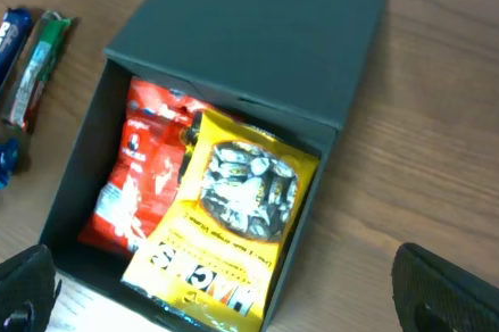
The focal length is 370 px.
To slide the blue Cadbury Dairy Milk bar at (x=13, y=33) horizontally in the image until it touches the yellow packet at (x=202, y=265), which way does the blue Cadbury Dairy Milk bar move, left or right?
Right

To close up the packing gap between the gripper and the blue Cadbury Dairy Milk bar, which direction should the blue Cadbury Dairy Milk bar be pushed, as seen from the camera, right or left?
Right

